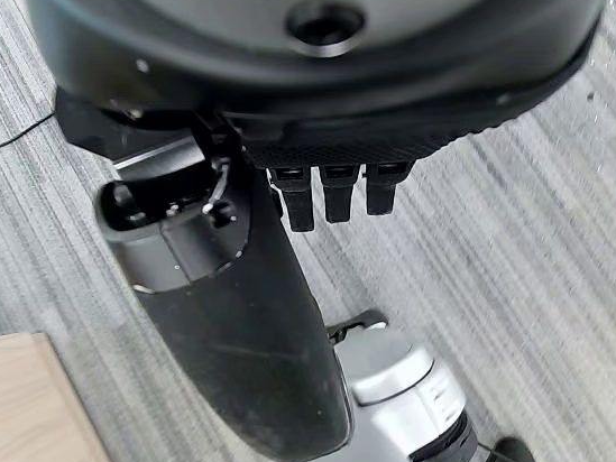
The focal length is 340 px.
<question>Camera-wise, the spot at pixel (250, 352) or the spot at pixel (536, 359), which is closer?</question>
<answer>spot at pixel (250, 352)</answer>
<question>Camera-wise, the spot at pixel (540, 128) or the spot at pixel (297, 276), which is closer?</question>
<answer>spot at pixel (297, 276)</answer>
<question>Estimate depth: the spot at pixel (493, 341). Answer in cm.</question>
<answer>53.9</answer>
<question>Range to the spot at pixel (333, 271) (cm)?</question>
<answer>56.8</answer>
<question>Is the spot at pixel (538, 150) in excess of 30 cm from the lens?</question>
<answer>yep</answer>
